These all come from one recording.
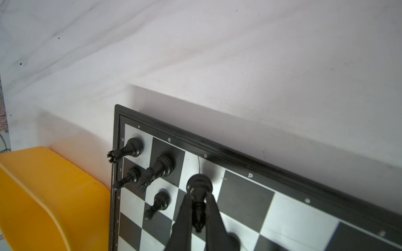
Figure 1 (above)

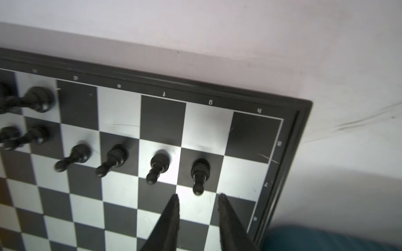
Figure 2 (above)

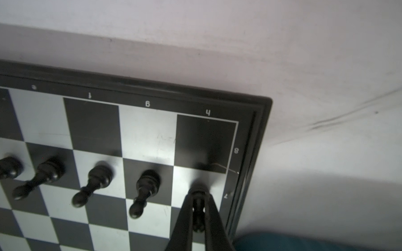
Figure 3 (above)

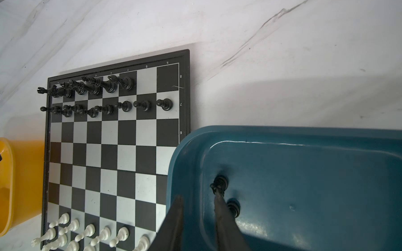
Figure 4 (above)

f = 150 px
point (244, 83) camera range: 7.6 inches
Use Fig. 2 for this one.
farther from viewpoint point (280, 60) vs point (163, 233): Point (280, 60)
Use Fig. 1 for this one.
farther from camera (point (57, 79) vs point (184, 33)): Point (57, 79)
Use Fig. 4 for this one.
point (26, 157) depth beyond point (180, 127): 2.9 inches
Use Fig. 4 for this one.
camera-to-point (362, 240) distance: 6.1 inches
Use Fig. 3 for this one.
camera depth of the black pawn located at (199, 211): 3.6 inches
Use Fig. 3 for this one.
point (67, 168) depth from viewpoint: 4.3 inches
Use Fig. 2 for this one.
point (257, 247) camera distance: 5.9 inches
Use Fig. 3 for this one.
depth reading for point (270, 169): 4.8 inches
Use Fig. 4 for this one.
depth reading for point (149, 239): 8.4 inches
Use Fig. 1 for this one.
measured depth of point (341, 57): 3.7 inches
